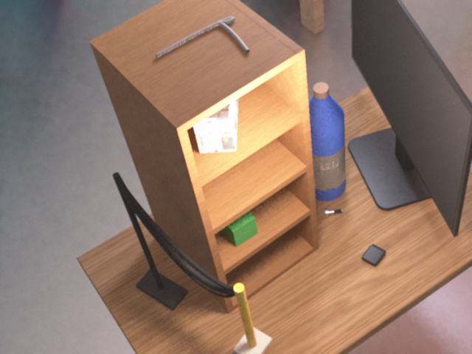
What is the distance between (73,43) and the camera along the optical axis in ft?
10.493

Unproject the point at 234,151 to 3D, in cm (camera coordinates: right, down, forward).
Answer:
(-0.3, -4.2, 122.4)

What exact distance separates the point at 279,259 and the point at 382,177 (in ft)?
1.021

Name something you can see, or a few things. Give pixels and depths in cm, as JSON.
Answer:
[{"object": "bottle", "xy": [327, 144], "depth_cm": 151.2}, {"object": "monitor", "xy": [412, 113], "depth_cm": 147.2}]

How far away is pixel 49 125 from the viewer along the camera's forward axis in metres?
2.904

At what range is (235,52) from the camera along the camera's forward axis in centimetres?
117.0

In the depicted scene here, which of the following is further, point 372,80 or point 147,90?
point 372,80

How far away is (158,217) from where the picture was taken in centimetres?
157.2

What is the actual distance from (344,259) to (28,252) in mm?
1346

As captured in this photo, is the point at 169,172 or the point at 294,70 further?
the point at 169,172

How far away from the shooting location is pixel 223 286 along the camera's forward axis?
1.319 meters

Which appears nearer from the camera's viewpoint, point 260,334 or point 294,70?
point 294,70

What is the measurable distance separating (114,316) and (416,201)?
69.0 cm

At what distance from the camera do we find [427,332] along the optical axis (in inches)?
85.35

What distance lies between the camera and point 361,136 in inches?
69.03

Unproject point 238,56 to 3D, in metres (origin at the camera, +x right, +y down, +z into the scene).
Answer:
(0.004, -0.188, 1.163)

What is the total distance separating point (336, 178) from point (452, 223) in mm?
280

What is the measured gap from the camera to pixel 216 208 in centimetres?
132.7
